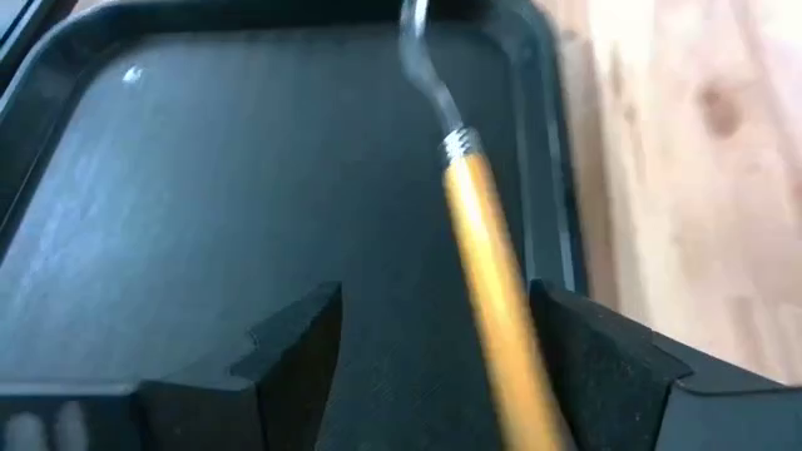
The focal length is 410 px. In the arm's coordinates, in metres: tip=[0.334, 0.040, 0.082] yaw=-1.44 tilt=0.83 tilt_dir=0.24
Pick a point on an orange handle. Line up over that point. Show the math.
Orange handle: at (495, 301)
Spot straight below the gripper: (450, 357)
Gap right in the picture ≈ 0.012 m
Gap up in the picture ≈ -0.006 m (measured parallel to the ground, though from here the point appears above the landing spot)
Picture right, in the arm's axes = (cos(yaw), sin(yaw)) = (cos(-1.44), sin(-1.44)) = (0.130, -0.991)
Picture up, in the arm's axes = (-sin(yaw), cos(yaw)) = (0.991, 0.130)
Move = gap right · picture right + gap up · picture up = 0.012 · (0.130, -0.991) + (-0.006) · (0.991, 0.130) = (-0.004, -0.013) m
Target = tip + move = (0.334, 0.040) + (-0.004, -0.013) = (0.330, 0.027) m
Length of the move = √((-0.004)² + (-0.013)²) = 0.014 m
Lined up already (within 0.02 m)? 0.014 < 0.02, so yes
